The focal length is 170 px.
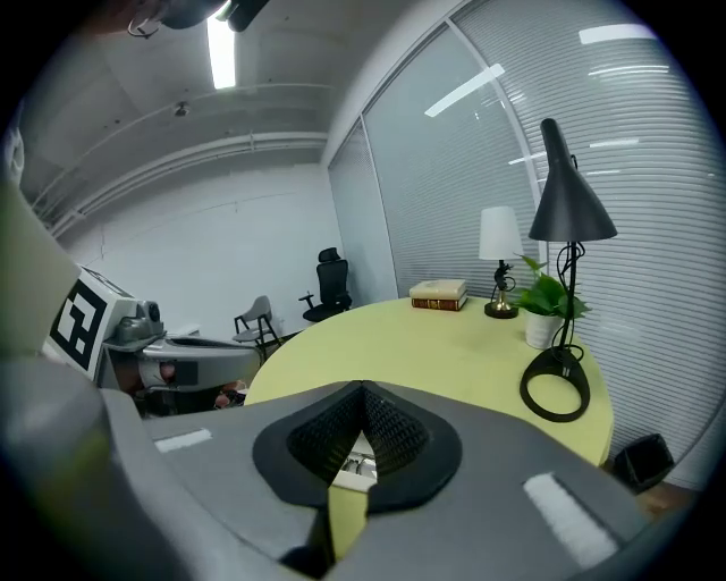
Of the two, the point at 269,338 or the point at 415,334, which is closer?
the point at 415,334

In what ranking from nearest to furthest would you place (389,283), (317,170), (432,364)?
(432,364) → (389,283) → (317,170)

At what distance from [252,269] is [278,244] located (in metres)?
0.500

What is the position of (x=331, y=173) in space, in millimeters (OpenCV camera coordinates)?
(-434, -1663, 2051)

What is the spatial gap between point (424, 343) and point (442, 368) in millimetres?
126

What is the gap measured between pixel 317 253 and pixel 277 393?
2.236 m

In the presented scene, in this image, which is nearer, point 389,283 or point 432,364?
point 432,364

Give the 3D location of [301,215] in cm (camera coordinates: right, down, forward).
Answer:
(-88.6, -112.3, 223.4)

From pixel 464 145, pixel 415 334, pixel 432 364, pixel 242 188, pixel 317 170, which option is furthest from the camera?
pixel 317 170

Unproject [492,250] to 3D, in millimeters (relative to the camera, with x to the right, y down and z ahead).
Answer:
(425, -143, 475)

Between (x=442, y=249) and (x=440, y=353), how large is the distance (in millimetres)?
781

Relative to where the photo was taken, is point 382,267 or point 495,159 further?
point 382,267

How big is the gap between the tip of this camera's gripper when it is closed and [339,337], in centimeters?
54.6

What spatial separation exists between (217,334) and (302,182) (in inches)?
99.06

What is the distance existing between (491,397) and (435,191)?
106.9 centimetres

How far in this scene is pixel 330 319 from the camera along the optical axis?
2.840 feet

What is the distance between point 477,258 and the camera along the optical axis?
810 mm

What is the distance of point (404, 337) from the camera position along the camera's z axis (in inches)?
21.20

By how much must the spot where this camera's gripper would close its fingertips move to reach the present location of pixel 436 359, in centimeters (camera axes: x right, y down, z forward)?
(19.1, 11.2, 29.1)

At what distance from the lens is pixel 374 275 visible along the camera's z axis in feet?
6.031

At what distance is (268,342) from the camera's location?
88.42 inches

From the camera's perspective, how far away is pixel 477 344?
1.345 feet

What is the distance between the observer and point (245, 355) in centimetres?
12.8

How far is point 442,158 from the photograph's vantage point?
0.772 metres

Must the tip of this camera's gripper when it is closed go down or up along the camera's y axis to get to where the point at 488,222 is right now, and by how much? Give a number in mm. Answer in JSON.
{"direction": "up", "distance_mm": 290}

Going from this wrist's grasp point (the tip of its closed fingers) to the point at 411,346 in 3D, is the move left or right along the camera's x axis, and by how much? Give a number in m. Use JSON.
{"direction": "right", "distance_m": 0.147}

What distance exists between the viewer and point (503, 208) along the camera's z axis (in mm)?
425
